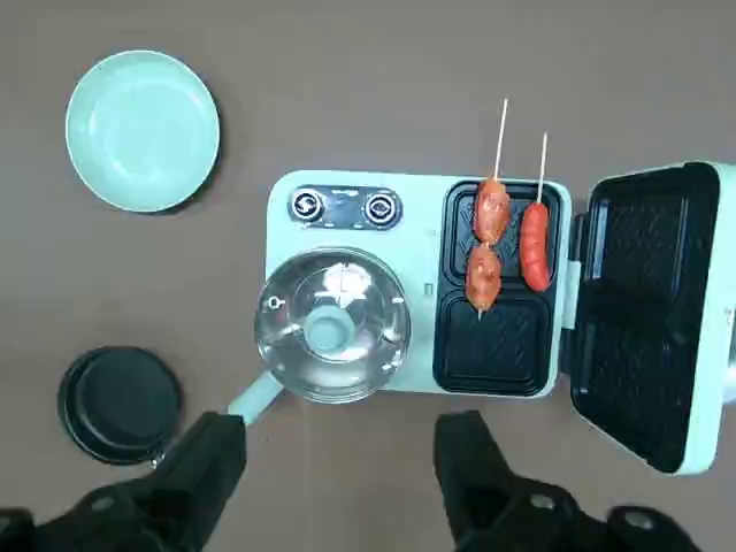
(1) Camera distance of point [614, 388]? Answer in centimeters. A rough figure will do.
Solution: 43cm
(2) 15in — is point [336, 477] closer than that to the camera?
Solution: nope
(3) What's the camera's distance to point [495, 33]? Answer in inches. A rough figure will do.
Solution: 22in
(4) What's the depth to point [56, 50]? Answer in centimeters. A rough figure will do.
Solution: 58cm
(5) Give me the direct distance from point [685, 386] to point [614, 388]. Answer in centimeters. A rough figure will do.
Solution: 8cm
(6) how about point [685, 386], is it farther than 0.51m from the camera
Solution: nope
